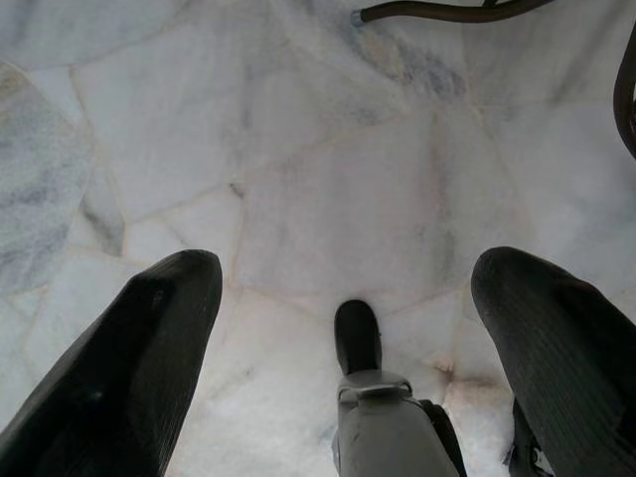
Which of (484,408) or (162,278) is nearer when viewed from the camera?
(162,278)

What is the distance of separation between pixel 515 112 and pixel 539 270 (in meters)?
0.73

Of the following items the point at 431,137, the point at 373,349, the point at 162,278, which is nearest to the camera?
the point at 162,278

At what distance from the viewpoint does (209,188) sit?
0.71 m

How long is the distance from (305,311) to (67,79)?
0.61 metres

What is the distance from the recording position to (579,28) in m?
0.73

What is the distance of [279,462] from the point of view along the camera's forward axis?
2.146 feet

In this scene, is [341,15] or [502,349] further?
[341,15]

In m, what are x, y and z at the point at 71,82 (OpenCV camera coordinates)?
(-0.465, -0.291, 0.741)

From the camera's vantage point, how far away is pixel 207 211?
70.5 cm

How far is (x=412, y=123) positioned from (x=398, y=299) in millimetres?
306

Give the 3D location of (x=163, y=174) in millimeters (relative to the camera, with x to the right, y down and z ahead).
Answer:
(-282, -117, 716)

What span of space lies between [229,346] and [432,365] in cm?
33.6

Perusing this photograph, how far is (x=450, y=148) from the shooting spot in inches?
27.65

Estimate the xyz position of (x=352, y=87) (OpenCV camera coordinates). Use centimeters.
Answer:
(5.1, -27.1, 72.0)

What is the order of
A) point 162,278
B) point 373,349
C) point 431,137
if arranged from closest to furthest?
point 162,278 < point 373,349 < point 431,137

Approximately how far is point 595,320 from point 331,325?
62.1 cm

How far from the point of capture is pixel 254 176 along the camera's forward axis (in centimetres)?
70.8

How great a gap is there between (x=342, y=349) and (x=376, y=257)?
16.0 cm

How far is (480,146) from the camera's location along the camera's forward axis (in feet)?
2.30

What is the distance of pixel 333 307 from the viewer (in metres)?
0.68

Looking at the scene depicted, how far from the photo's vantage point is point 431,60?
0.72 metres

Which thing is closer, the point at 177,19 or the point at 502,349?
the point at 502,349
